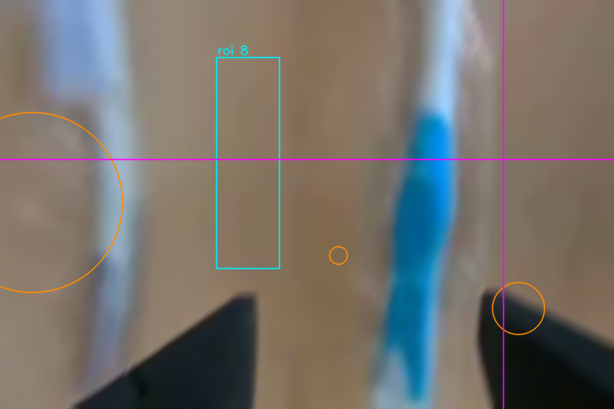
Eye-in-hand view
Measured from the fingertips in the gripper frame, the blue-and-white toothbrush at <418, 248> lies 0.010 meters right, 0.005 meters up and 0.024 meters forward.
